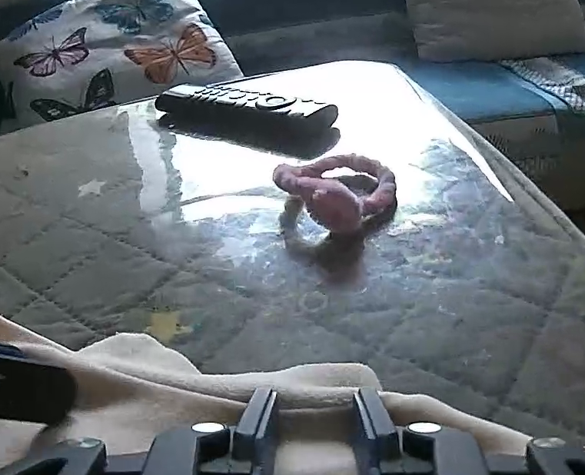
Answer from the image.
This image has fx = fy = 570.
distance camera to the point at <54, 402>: 0.162 metres
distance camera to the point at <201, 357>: 0.221 metres
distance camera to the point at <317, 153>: 0.368 metres
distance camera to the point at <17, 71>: 1.397 metres
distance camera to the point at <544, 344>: 0.200 metres
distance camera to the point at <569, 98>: 1.265 metres
